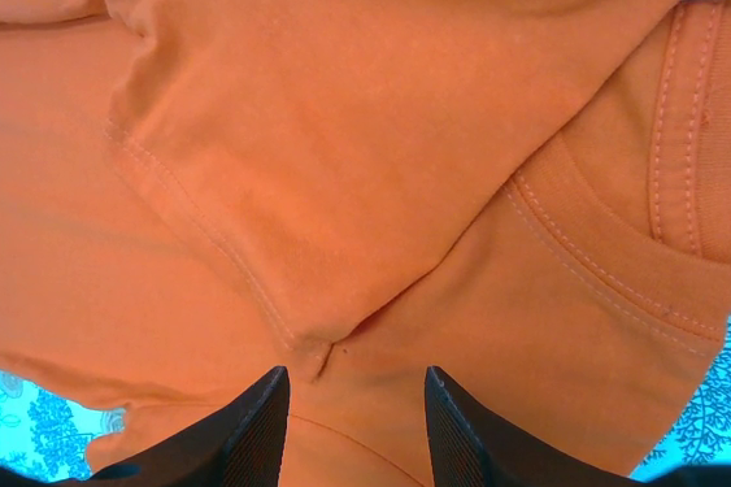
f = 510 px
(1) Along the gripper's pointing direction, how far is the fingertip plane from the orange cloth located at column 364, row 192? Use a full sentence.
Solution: The along-axis distance from the fingertips to the orange cloth located at column 364, row 192 works out to 0.074 metres.
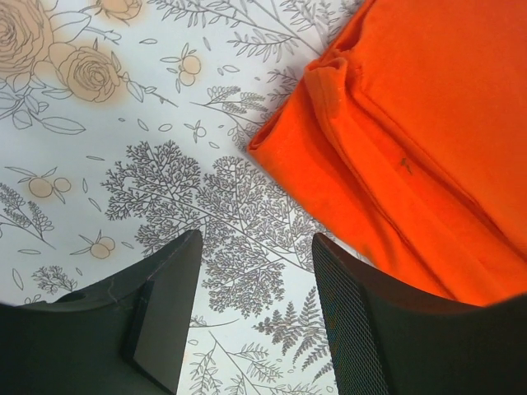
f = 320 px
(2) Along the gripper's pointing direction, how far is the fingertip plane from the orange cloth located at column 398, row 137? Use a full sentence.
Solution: The along-axis distance from the fingertips to the orange cloth located at column 398, row 137 works out to 0.087 metres.
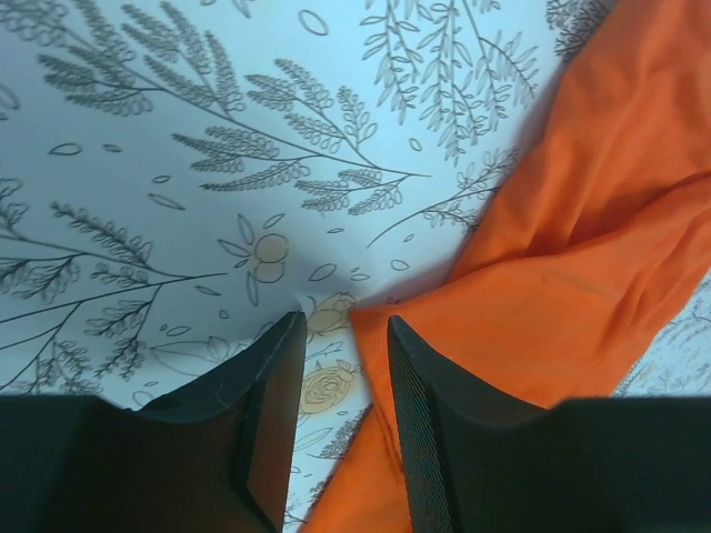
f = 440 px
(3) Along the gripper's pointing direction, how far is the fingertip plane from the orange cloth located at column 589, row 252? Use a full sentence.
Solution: The along-axis distance from the fingertips to the orange cloth located at column 589, row 252 works out to 0.037 metres.
